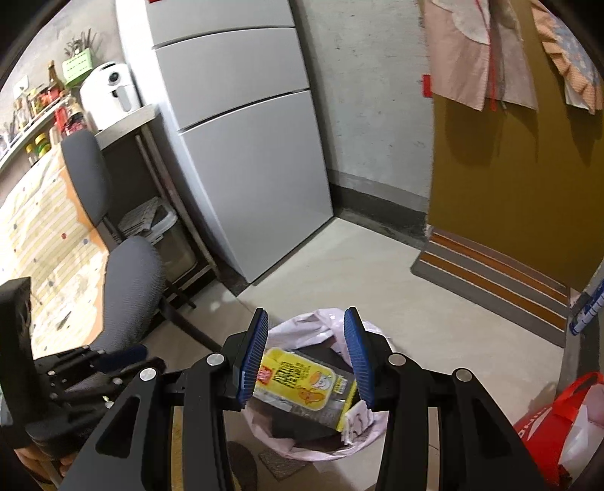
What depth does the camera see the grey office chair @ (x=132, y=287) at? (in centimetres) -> 27.6cm
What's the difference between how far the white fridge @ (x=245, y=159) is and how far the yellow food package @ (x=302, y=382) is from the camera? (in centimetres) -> 30.8cm
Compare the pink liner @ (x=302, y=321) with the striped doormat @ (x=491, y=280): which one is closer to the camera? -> the pink liner
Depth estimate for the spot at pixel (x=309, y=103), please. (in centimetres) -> 71.8cm
